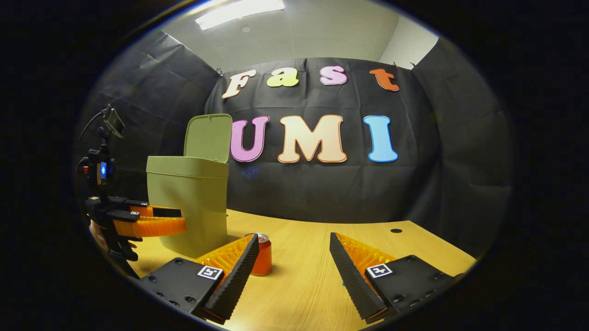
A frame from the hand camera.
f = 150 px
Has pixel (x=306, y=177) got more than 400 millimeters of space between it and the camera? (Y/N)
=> Y
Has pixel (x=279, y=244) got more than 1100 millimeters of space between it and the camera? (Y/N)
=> N
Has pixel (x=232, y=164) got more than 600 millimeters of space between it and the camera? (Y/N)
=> Y
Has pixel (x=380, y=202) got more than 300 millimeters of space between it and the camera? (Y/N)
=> Y
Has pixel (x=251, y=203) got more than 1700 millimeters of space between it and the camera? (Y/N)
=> N
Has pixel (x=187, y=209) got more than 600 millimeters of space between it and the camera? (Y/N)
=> N
